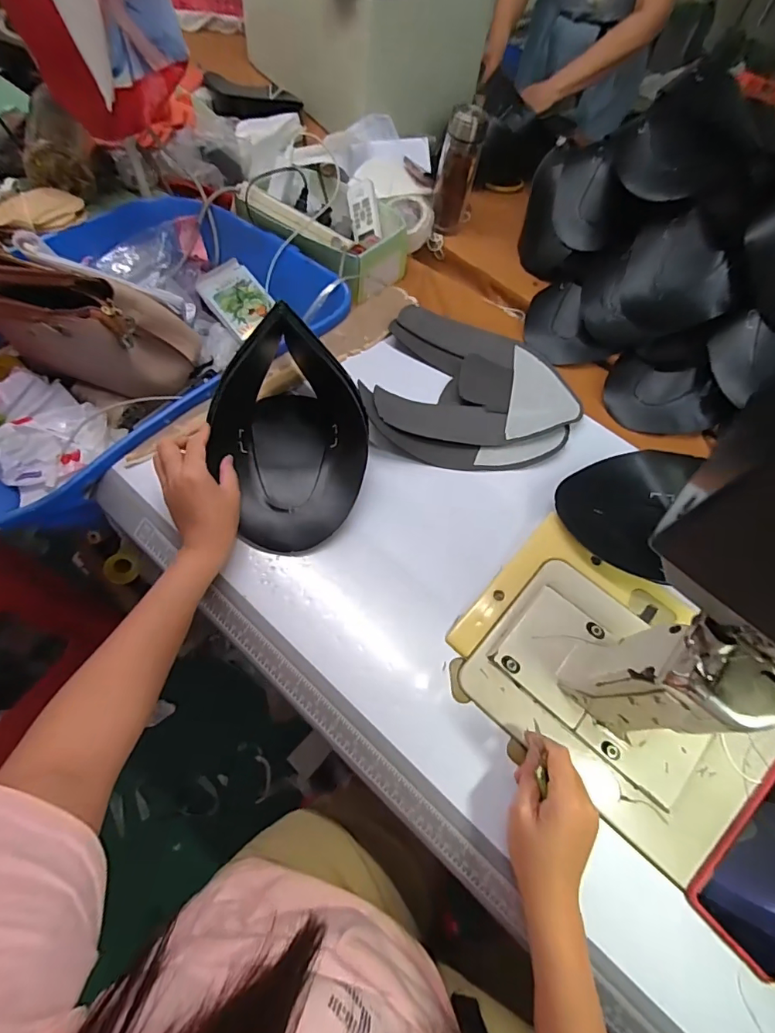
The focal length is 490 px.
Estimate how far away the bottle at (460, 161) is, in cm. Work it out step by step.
Opposite edges: (472, 104), (440, 234)
Physical size ~ 25.7 cm
Size in pixels = sqrt((472 - 440)**2 + (234 - 104)**2) = 134 px
Depth = focal length * physical size / size in pixels = 490 * 25.7 / 134 = 94.0 cm
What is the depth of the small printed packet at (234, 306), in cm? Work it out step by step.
Opposite edges: (201, 275), (251, 333)
Physical size ~ 13.4 cm
Size in pixels = sqrt((251 - 201)**2 + (333 - 275)**2) = 77 px
Depth = focal length * physical size / size in pixels = 490 * 13.4 / 77 = 85.3 cm
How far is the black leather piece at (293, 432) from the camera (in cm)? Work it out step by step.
Opposite edges: (281, 301), (281, 554)
Physical size ~ 27.5 cm
Size in pixels = 554 - 301 = 253 px
Depth = focal length * physical size / size in pixels = 490 * 27.5 / 253 = 53.3 cm
